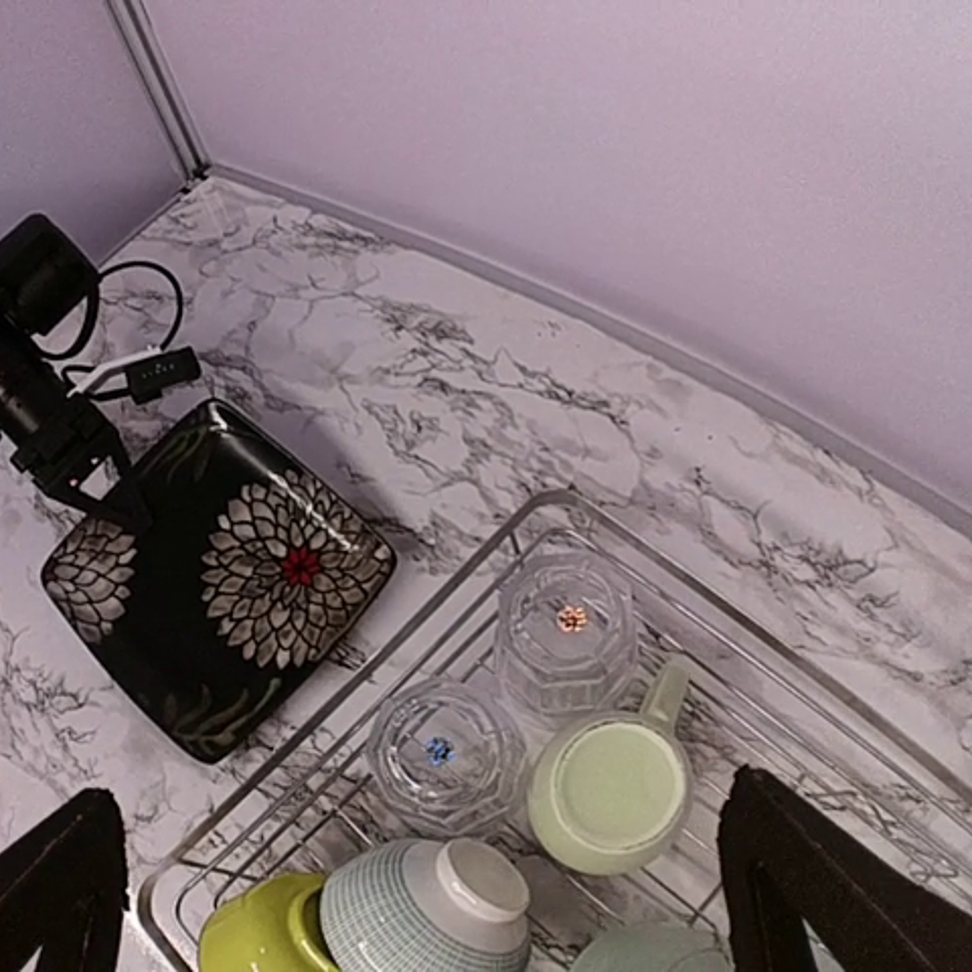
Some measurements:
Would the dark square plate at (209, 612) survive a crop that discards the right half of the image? yes
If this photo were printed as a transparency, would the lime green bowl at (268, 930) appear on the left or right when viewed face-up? left
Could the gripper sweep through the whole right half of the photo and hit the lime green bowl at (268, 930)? no
